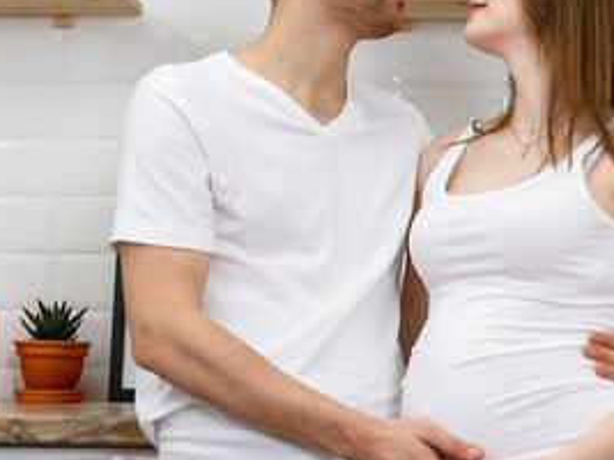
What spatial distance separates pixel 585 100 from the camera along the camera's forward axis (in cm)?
163

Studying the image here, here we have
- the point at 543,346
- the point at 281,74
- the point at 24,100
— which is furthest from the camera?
the point at 24,100

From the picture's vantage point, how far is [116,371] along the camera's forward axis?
8.63 ft

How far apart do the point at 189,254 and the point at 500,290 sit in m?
0.41

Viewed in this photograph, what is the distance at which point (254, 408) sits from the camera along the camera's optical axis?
1.64 m

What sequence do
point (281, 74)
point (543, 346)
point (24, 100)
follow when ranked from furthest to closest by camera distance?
point (24, 100)
point (281, 74)
point (543, 346)

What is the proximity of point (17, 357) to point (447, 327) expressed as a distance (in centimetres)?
137

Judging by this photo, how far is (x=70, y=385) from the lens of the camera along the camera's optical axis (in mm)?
2540

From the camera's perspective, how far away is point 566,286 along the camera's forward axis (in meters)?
1.56

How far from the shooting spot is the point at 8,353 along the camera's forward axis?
2761 millimetres

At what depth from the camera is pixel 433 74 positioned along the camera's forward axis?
8.96 feet

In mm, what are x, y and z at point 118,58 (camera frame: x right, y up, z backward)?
(-389, 353, -2798)

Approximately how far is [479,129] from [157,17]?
115 centimetres

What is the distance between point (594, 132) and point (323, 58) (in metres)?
0.46

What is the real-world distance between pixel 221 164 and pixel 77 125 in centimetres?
109

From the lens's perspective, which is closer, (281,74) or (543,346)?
(543,346)

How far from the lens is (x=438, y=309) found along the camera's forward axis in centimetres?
164

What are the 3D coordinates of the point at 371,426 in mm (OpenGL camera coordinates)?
(76, -232, -1587)

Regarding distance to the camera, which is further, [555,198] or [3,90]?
[3,90]

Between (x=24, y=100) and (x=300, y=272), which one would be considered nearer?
(x=300, y=272)

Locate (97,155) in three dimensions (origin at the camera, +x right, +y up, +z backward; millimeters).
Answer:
(-430, 154, -2791)

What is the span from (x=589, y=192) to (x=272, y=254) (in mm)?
448

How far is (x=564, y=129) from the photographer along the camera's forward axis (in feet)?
5.34
